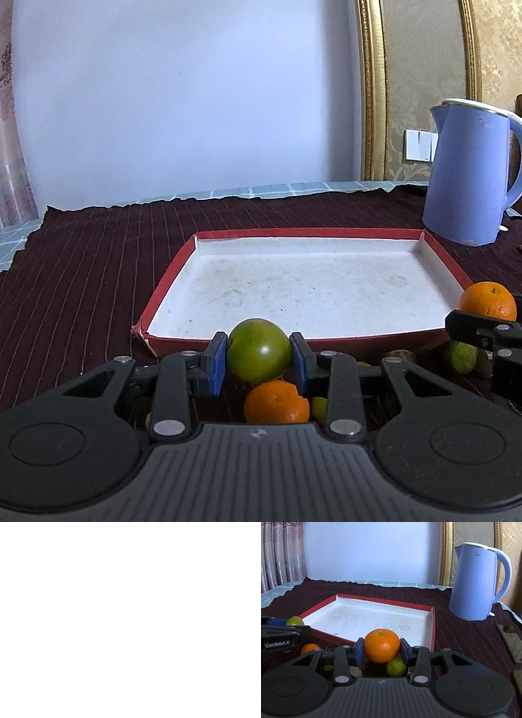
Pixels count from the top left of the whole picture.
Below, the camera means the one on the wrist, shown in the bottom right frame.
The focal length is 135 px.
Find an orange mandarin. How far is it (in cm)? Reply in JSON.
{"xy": [381, 645], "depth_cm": 11.9}
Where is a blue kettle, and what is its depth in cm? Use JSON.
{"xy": [475, 583], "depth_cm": 31.4}
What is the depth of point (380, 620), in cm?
35.4
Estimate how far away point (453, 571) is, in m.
0.700
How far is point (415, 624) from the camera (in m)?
0.335
